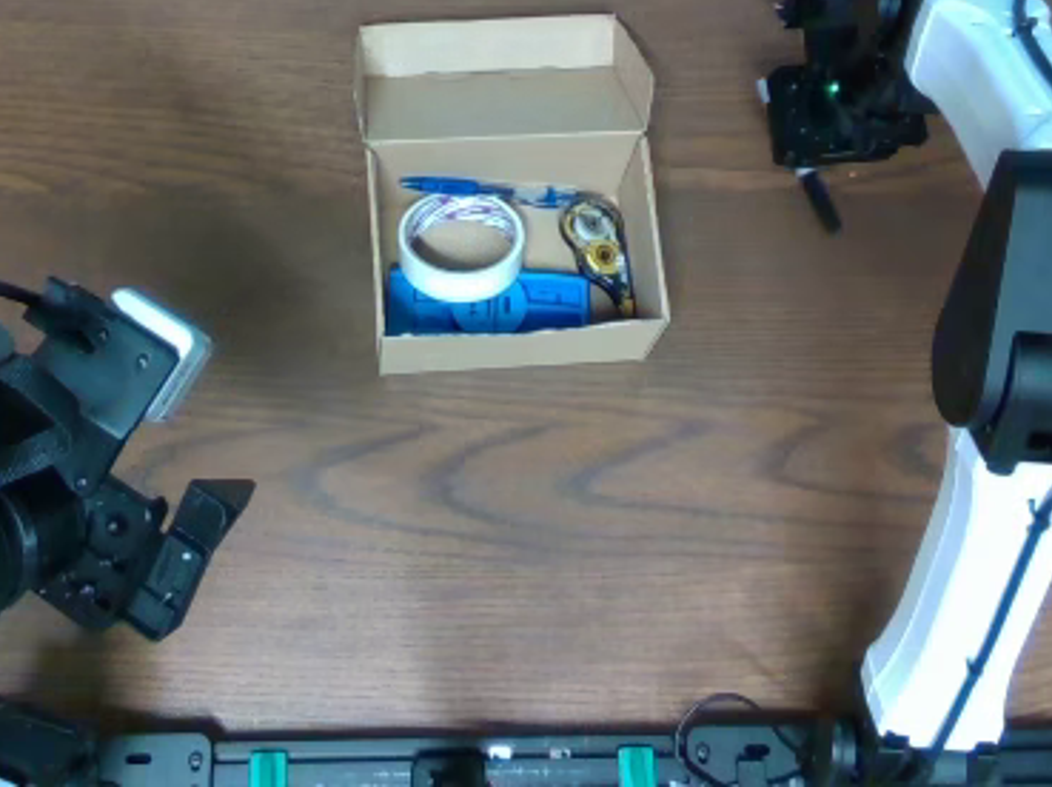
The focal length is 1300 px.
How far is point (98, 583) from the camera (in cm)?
52.0
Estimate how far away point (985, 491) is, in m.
0.589
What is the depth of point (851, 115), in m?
0.848
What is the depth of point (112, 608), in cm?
51.9
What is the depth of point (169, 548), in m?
0.528
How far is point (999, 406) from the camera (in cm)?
55.7
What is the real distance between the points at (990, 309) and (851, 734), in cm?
28.5
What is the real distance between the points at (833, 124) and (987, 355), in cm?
34.6
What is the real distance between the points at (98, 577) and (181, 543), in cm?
3.5
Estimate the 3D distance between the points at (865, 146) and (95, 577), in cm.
60.6
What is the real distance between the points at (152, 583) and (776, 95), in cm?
56.1
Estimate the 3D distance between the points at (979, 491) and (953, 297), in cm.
8.9
